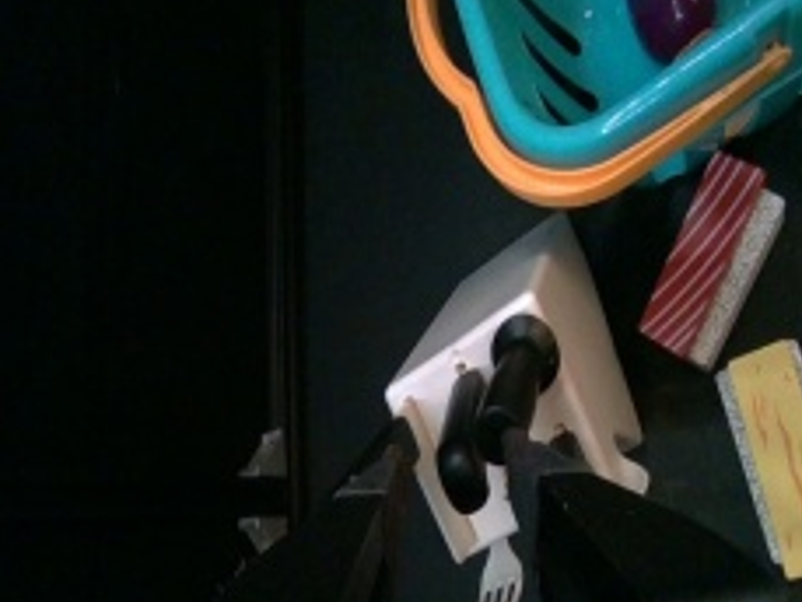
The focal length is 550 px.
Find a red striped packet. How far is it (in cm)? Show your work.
Pixel: (726, 250)
Endpoints: (676, 244), (753, 277)
Span in pixels = sqrt((753 - 676)^2 + (277 - 244)^2) = 84 px
True span: about 3.9 cm
Distance from the camera = focal length * true span / span in pixels = 550 * 3.9 / 84 = 25.5 cm
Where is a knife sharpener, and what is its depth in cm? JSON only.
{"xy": [516, 400], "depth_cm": 16.2}
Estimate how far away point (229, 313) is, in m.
0.403
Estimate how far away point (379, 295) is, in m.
0.402
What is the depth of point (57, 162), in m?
0.309
